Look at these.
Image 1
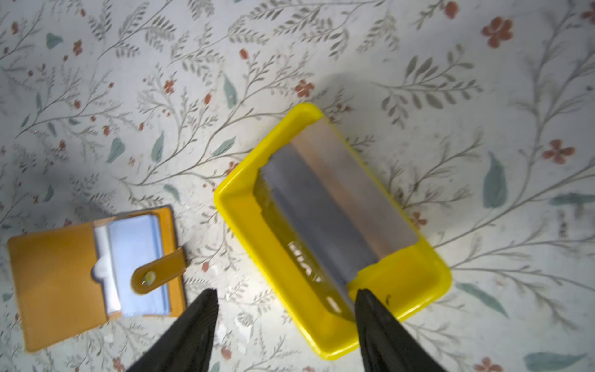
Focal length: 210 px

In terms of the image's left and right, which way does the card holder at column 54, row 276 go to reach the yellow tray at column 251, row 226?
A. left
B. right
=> B. right
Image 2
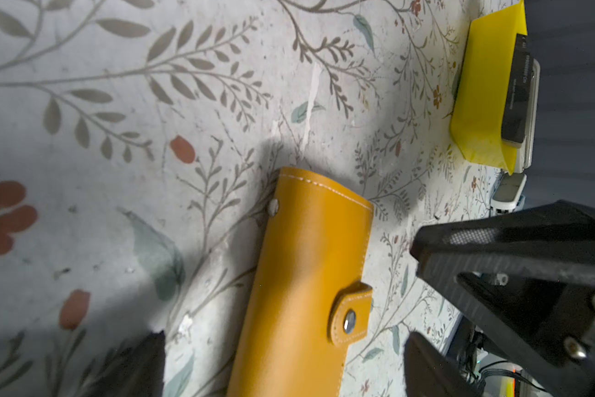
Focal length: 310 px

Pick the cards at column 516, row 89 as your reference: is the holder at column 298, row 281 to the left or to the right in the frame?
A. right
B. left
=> B. left
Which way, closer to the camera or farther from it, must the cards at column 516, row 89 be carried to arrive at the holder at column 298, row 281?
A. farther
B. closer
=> B. closer
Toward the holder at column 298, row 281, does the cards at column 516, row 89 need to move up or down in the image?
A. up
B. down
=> B. down
